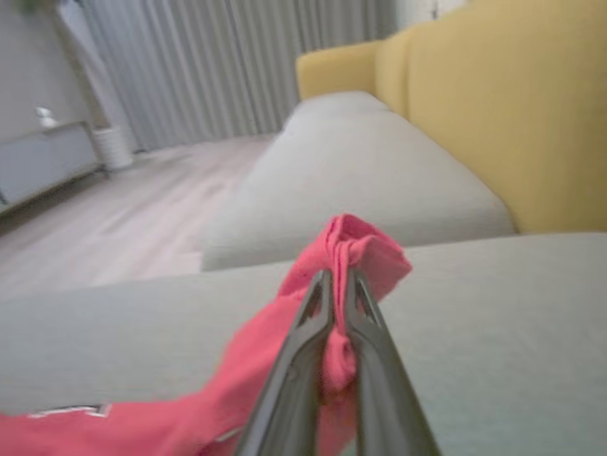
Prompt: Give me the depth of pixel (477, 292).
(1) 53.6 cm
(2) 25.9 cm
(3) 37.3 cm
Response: 2

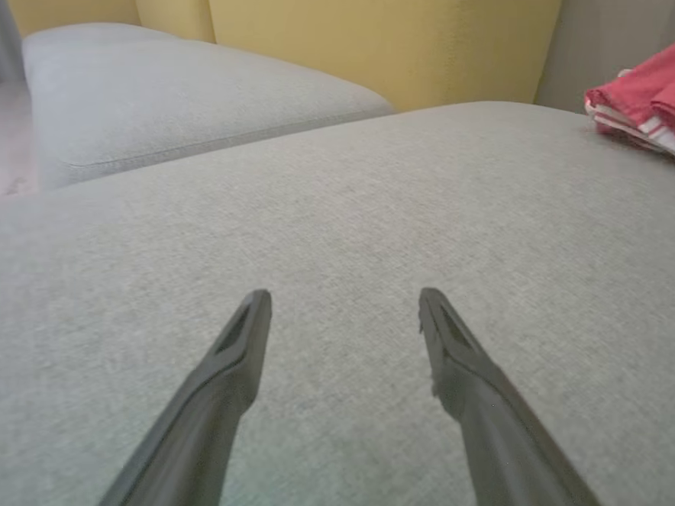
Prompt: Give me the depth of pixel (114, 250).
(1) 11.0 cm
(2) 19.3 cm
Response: 2

